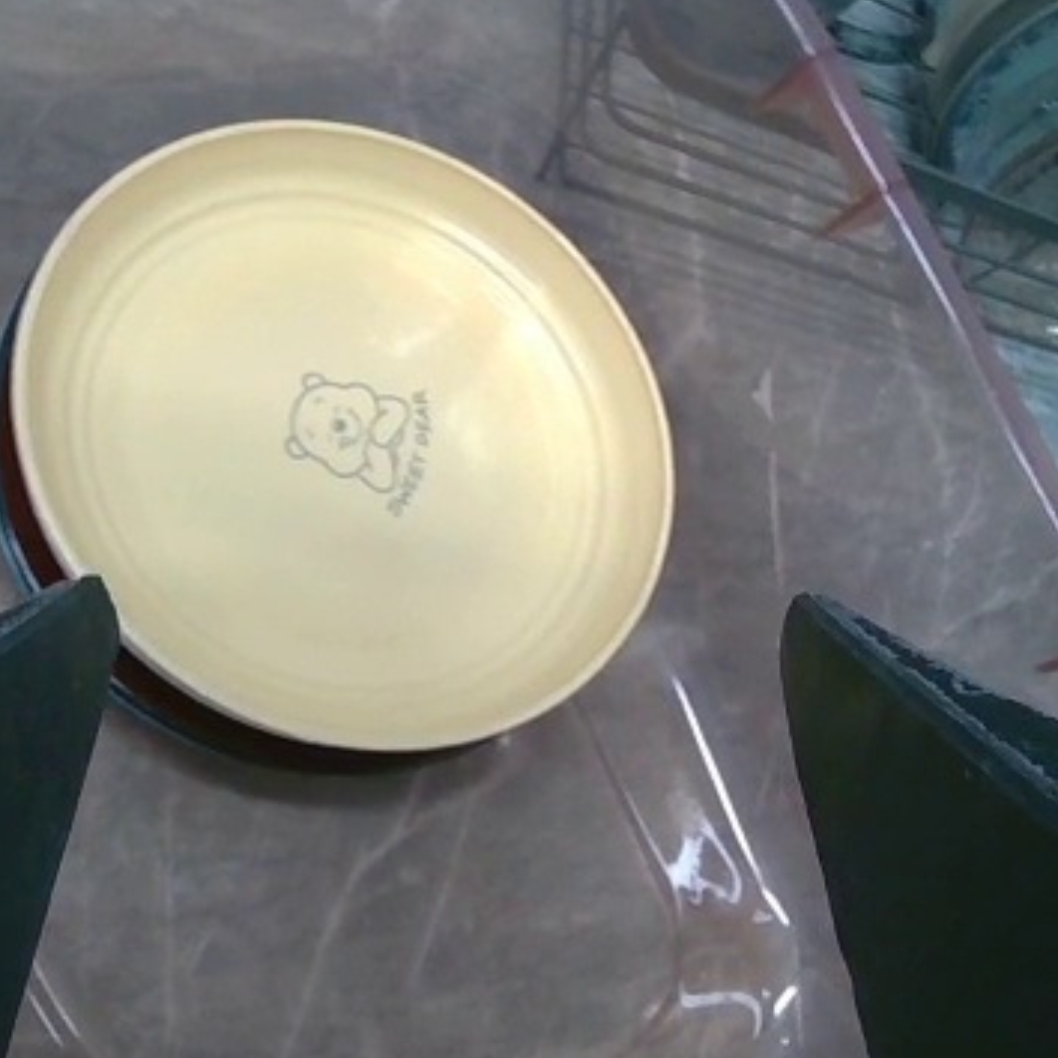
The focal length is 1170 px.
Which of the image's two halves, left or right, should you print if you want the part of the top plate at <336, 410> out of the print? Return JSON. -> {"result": "right"}
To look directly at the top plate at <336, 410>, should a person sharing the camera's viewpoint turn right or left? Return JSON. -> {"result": "left"}
